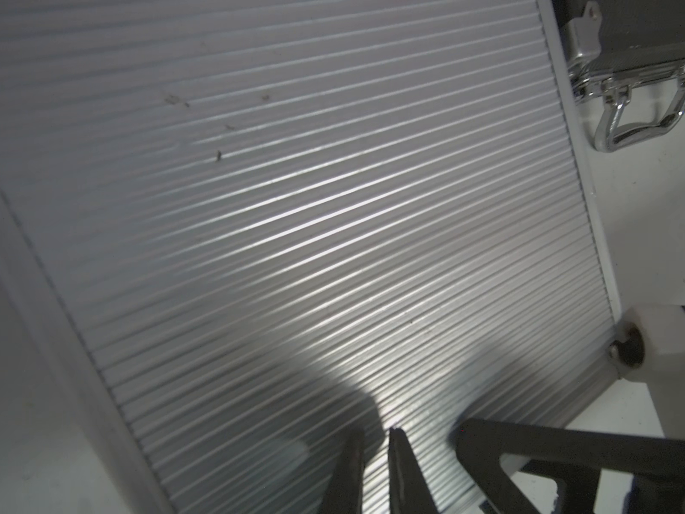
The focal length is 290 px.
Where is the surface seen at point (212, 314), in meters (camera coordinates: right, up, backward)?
(-0.037, -0.016, -0.083)

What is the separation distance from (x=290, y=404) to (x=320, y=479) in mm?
29

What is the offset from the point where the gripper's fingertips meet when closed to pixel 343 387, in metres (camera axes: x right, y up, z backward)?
(-0.001, 0.009, -0.007)

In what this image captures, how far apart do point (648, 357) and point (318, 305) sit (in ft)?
0.484

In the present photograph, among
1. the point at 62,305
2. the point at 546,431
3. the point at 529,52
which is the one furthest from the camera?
the point at 529,52

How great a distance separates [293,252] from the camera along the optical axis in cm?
8.9

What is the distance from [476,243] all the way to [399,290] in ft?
0.132

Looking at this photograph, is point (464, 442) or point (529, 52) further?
point (529, 52)

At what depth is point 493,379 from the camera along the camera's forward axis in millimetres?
121

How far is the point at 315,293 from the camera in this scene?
0.308ft

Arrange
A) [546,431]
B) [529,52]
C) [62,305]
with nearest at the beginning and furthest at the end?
[62,305] < [546,431] < [529,52]

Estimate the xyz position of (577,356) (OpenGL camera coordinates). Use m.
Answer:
(0.111, -0.044, -0.133)

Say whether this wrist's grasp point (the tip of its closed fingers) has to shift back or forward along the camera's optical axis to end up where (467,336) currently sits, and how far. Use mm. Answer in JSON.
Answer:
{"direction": "forward", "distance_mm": 22}

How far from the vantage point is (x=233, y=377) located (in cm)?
8.9

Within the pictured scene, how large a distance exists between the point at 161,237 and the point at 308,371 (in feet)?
0.192

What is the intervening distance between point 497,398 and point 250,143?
5.20 inches

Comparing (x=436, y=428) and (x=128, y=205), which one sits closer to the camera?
(x=128, y=205)

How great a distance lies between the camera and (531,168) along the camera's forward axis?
4.97 inches

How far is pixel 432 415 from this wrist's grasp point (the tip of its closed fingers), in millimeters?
40

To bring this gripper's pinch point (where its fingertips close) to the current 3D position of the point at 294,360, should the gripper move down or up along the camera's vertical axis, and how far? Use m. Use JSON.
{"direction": "up", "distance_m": 0.020}

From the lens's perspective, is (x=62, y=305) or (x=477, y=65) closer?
(x=62, y=305)

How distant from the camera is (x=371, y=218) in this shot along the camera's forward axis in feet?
0.326

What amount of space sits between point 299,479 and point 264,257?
0.073 m

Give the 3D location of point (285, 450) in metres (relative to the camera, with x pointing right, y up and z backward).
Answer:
(-0.019, -0.062, -0.097)

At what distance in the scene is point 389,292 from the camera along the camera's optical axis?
10.3 cm

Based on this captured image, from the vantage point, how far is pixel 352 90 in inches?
3.80

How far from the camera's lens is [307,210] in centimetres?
9.0
